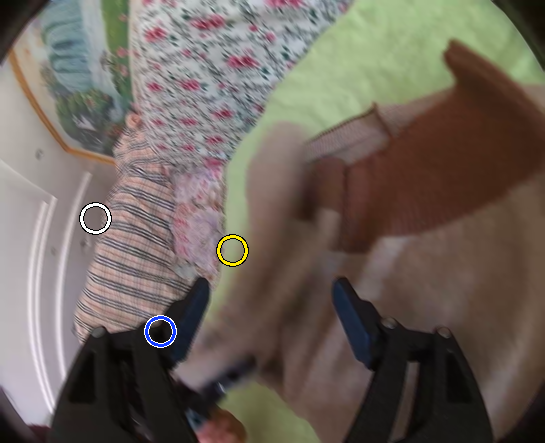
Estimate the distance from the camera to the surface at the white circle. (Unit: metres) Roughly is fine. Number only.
2.15

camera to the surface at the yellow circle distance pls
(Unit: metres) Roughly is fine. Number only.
0.53

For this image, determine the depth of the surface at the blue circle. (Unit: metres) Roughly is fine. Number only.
0.07

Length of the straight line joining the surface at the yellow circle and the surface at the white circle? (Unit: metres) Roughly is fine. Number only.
2.82

